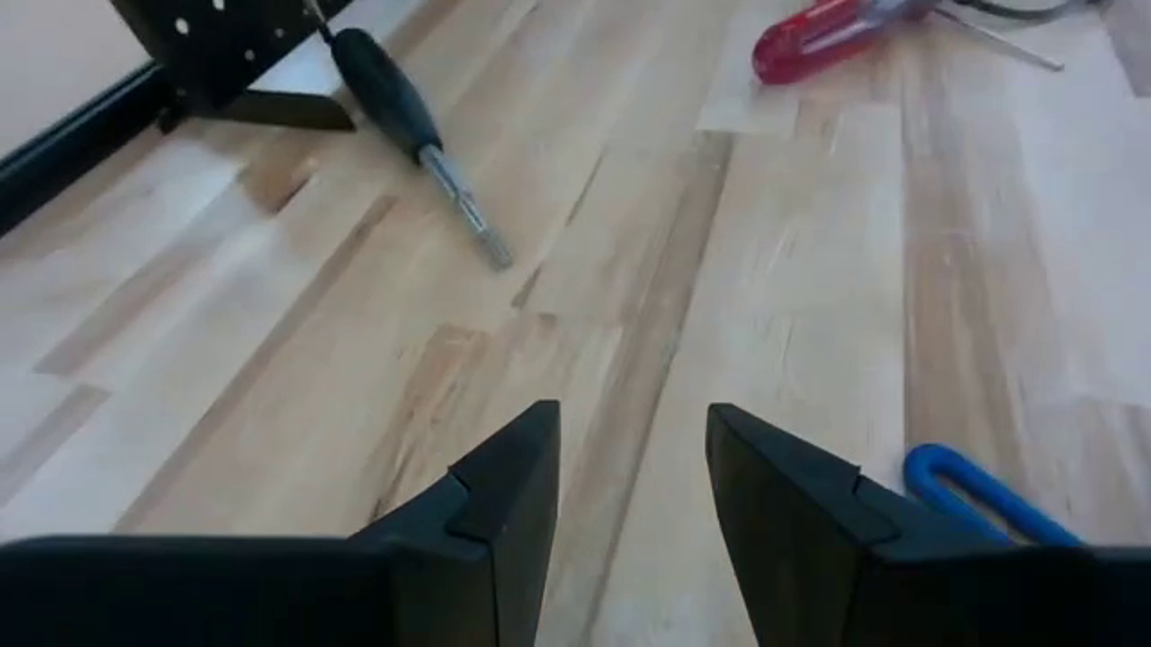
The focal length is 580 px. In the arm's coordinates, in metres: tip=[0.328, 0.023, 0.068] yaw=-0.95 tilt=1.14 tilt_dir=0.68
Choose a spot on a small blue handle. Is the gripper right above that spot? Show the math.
Small blue handle: at (975, 487)
Going straight down, the gripper lands at: (647, 564)
Error right in the picture ≈ 0.087 m
Error up in the picture ≈ 0.013 m
Picture right, in the arm's axes = (cos(yaw), sin(yaw)) = (cos(-0.95), sin(-0.95)) = (0.582, -0.813)
Picture up, in the arm's axes = (-sin(yaw), cos(yaw)) = (0.813, 0.582)
Move = error right · picture right + error up · picture up = 0.087 · (0.582, -0.813) + 0.013 · (0.813, 0.582) = (0.061, -0.063) m
Goal = tip + move = (0.328, 0.023) + (0.061, -0.063) = (0.389, -0.040) m
Distance to move = √(0.061² + (-0.063)²) = 0.088 m
Lined up (within 0.02 m)? 0.088 ≥ 0.02, so no
